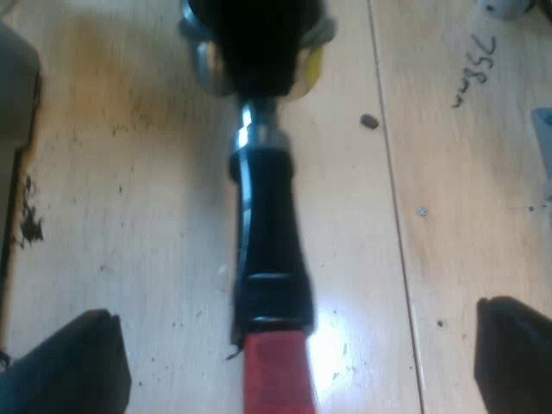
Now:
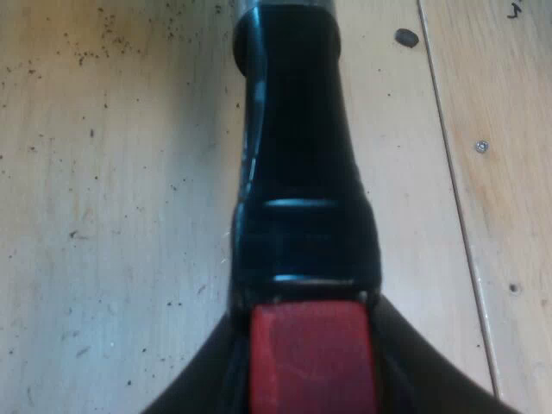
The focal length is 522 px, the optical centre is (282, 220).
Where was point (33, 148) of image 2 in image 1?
[74, 199]
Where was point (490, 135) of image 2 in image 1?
[430, 202]
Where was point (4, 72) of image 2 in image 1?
[54, 139]
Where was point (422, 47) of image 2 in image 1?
[381, 129]
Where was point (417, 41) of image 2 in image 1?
[378, 125]
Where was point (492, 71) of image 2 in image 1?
[436, 150]
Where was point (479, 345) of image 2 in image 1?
[412, 367]
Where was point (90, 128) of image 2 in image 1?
[119, 185]
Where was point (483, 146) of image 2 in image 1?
[424, 210]
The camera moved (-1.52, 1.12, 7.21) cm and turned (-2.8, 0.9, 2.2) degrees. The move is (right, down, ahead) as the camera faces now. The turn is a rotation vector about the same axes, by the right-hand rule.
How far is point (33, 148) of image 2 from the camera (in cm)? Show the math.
Match in image 1: (74, 199)
Lens distortion: small
Without the rotation = (74, 199) rotated by (2.8, -0.9, -2.2) degrees = (63, 181)
Parallax in y = 181 - 148 = 33 px
Pixels from centre = 181 - 220 = -39 px
Depth = (focal length * move down - pixels from centre * move ahead) / parallax = (522 * 1.12 - (-39) * 7.21) / 33 = (584.64 - (-281.19)) / 33 = 865.83 / 33 = 26.2 cm
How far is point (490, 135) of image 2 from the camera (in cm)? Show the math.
Match in image 1: (430, 202)
Lens distortion: small
Without the rotation = (430, 202) rotated by (2.8, -0.9, -2.2) degrees = (420, 171)
Parallax in x = 420 - 490 = -70 px
Pixels from centre = 420 - 282 = 138 px
Depth = (focal length * move right - pixels from centre * move ahead) / parallax = (522 * (-1.52) - 138 * 7.21) / (-70) = (-793.44 - 994.98) / (-70) = -1788.42 / (-70) = 25.5 cm
